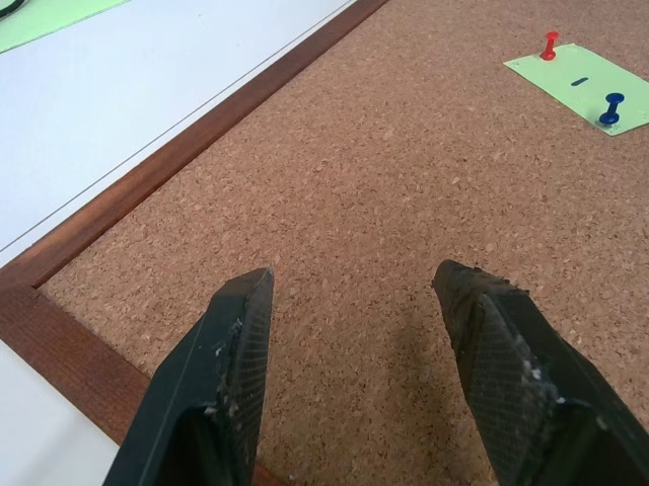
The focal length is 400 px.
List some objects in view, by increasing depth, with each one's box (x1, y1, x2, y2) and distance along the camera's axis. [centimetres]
- blue push pin: [599, 92, 625, 126]; 17.9 cm
- cork board: [42, 0, 649, 486]; 18.3 cm
- green paper: [504, 45, 649, 136]; 20.9 cm
- red push pin: [540, 31, 560, 61]; 22.0 cm

